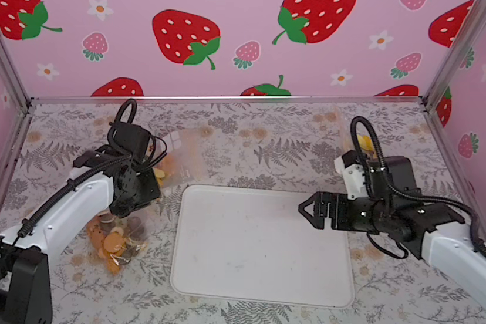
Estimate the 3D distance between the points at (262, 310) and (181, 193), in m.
0.323
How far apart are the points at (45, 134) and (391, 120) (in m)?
0.957
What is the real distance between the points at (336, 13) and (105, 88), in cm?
66.9
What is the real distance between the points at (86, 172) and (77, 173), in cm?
1.2
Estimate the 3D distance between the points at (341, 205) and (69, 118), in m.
0.783
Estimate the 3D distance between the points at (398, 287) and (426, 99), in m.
0.622
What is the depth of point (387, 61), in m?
1.180
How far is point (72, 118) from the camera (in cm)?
120.5
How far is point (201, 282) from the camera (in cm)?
89.5
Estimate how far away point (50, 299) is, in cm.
49.0
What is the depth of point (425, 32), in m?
1.110
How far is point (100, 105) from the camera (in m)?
1.236
